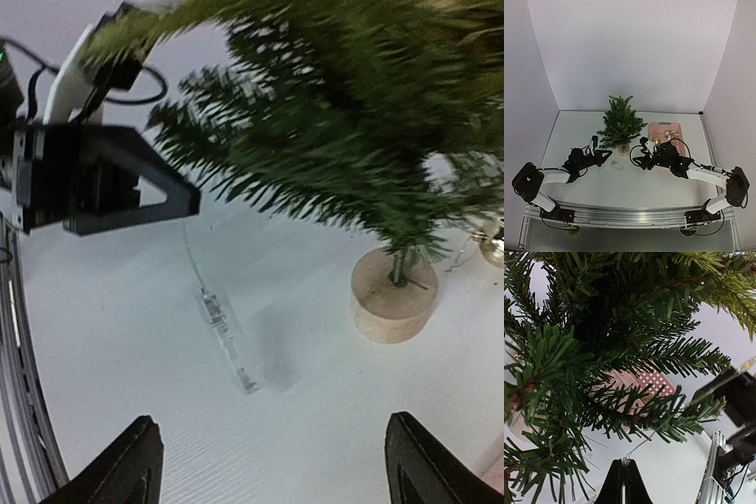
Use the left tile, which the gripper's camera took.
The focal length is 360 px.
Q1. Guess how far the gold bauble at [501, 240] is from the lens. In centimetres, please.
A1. 28.9 centimetres

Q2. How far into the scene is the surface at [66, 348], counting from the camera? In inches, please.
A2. 14.7 inches

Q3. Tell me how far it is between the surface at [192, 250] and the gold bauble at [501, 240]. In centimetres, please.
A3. 33.5 centimetres

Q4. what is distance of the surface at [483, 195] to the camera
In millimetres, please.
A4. 142 millimetres

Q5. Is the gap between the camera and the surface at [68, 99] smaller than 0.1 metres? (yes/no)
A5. no

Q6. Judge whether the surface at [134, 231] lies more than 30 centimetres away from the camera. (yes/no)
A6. yes

